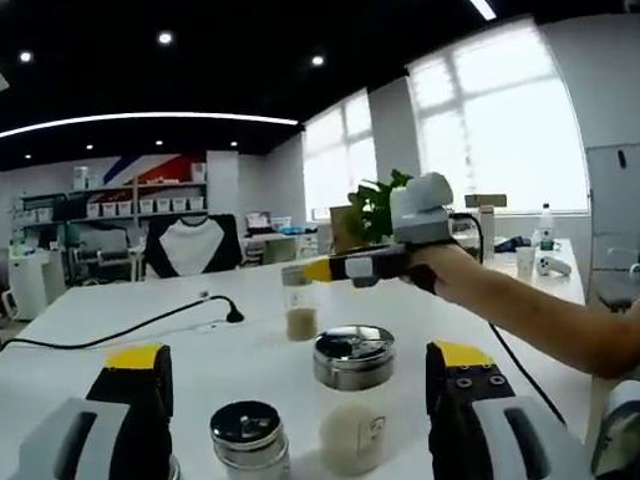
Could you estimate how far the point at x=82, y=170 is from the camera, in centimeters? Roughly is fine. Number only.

322

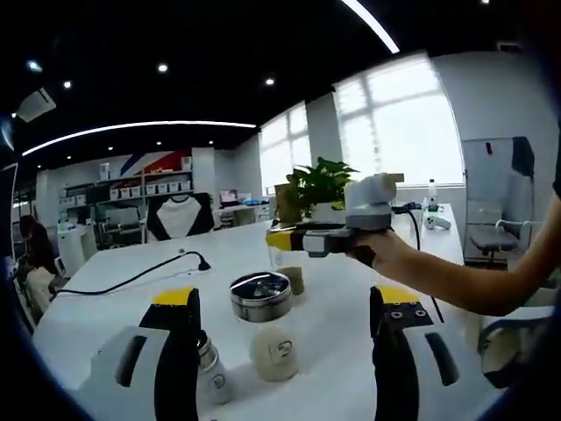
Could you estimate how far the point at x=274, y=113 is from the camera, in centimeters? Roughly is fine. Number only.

369

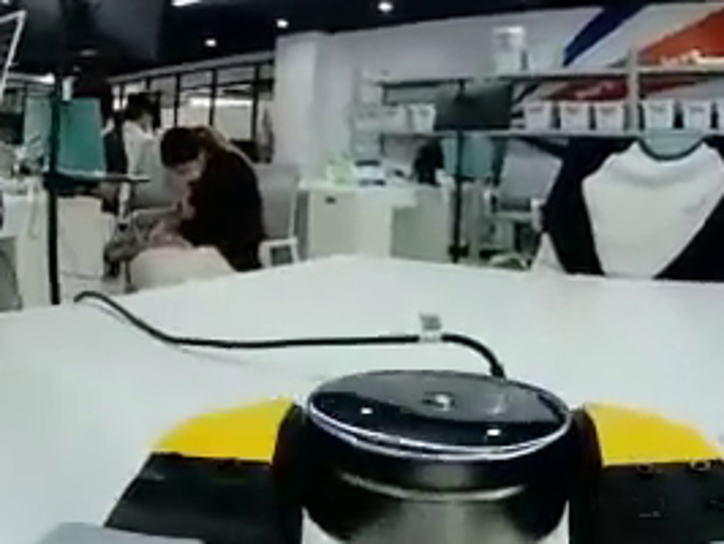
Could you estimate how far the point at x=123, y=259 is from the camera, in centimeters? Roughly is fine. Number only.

233

